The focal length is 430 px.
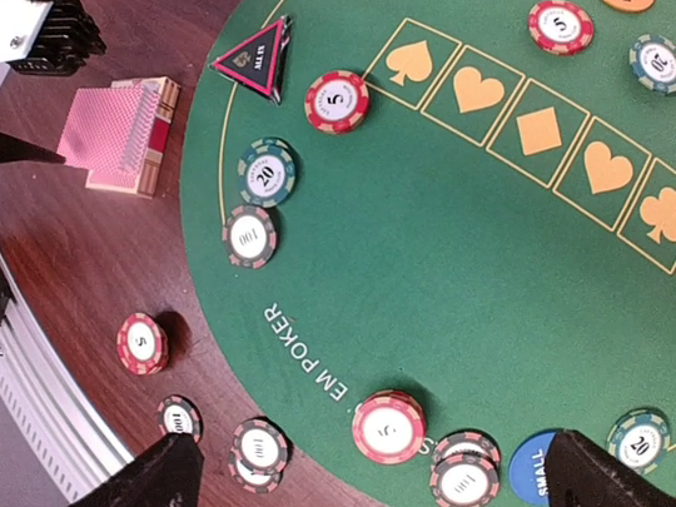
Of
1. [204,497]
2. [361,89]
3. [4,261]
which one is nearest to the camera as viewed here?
[361,89]

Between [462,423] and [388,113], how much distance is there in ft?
0.617

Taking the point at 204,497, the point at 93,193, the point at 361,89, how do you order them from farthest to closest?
the point at 93,193 > the point at 204,497 > the point at 361,89

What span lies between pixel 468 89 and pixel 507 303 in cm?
12.8

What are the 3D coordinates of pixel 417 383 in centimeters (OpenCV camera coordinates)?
(4.4, 7.4, 23.1)

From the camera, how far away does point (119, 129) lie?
10.74 inches

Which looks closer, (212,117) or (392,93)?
(392,93)

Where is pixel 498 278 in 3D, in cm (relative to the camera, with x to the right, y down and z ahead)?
(8.8, 1.4, 22.2)

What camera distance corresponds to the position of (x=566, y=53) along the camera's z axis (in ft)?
0.684

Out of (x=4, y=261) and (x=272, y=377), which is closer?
(x=272, y=377)

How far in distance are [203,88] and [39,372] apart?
311 millimetres

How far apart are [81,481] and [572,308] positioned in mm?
427

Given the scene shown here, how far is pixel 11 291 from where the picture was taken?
1.184ft

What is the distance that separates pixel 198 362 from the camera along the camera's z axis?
0.279 metres

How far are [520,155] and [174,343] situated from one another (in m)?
0.259

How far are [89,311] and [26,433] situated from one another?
0.616ft

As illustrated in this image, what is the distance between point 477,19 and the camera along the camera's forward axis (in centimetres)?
23.3

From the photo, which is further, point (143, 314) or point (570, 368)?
point (143, 314)

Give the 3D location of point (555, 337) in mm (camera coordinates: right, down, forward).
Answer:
(118, 47, 209)

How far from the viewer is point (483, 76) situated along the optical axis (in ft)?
0.755

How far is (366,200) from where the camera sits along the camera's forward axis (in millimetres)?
248

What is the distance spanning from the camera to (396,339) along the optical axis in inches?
9.32

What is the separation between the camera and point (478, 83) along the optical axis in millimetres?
231
